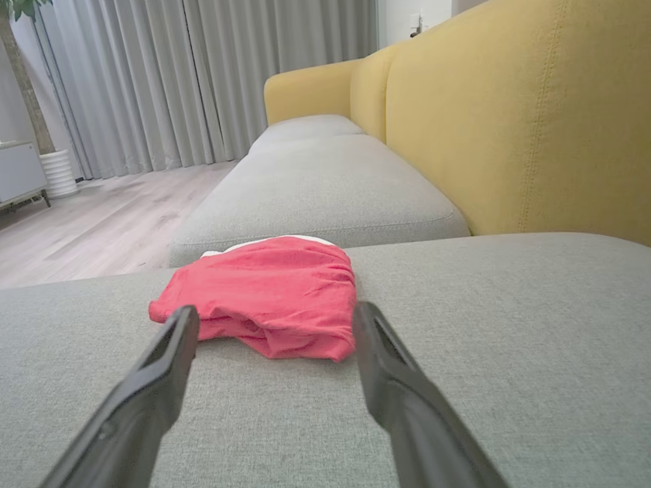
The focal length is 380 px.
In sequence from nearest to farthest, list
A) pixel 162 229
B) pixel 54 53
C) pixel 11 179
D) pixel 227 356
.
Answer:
1. pixel 227 356
2. pixel 162 229
3. pixel 11 179
4. pixel 54 53

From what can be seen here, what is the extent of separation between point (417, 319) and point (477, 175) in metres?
0.49

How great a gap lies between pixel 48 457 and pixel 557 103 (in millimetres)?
676

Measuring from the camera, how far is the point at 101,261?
1555mm

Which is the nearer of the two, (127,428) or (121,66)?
(127,428)

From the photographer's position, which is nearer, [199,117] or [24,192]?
[24,192]

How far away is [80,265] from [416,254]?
1604 millimetres

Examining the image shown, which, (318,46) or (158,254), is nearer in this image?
(158,254)

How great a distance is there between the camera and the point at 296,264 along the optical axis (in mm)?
345

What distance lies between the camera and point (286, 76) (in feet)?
9.61

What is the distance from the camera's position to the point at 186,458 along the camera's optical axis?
0.20m

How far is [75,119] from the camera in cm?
350.2

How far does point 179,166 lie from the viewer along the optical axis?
12.186ft

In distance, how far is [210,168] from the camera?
3462 millimetres

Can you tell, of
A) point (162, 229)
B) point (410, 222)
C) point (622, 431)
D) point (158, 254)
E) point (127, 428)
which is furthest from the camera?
point (162, 229)

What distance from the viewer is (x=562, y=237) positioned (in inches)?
19.44

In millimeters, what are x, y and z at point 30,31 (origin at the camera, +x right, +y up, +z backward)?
(-2619, 1924, -3202)

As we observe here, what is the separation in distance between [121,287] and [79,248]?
1.64 meters

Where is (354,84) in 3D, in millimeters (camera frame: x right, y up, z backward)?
(165, 953, -2448)

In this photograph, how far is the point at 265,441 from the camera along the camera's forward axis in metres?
0.21

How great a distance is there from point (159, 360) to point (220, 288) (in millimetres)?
234

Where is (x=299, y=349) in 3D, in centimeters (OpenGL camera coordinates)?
(-1.8, -7.5, -26.8)

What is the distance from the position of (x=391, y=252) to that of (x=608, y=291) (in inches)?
7.85
